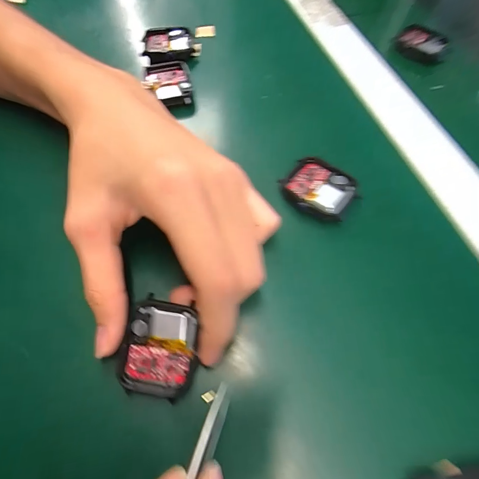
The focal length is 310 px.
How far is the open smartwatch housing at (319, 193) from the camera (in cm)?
20.3
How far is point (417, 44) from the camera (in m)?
0.283
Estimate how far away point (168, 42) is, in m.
0.271
